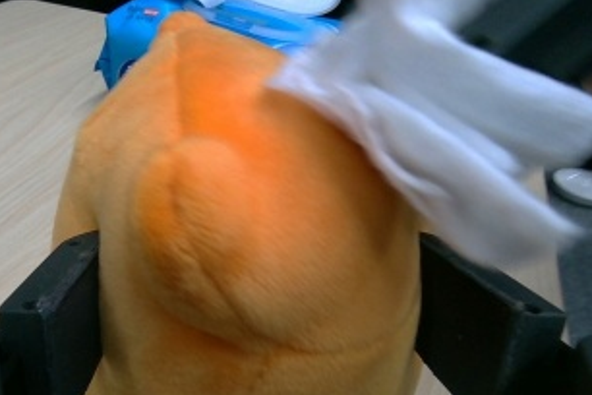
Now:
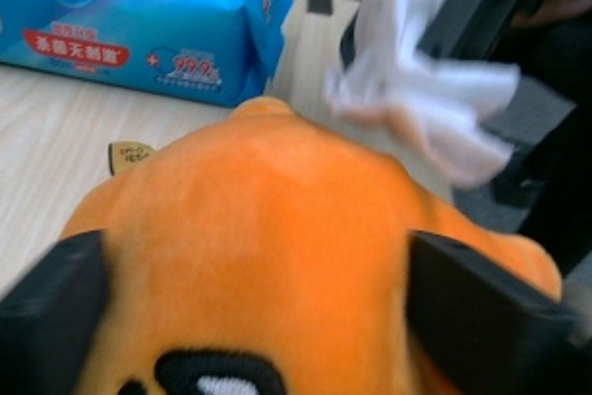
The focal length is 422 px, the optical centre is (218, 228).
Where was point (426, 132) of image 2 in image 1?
moved
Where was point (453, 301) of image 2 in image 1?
on the gripper
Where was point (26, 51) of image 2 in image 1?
hidden
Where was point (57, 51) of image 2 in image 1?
hidden
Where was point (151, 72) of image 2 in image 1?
hidden
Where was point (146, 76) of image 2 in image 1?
hidden
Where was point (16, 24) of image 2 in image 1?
hidden
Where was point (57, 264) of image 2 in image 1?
on the gripper
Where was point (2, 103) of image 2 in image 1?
hidden
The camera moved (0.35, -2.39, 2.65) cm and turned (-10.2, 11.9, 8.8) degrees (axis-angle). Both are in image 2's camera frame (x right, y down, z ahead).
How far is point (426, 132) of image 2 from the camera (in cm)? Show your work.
Same point in image 1: it moved, so can't triangulate
Depth by eye ≈ 9.7 cm
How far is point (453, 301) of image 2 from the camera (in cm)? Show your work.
Same point in image 1: it moves with the camera, so can't triangulate
Depth by eye ≈ 7.8 cm
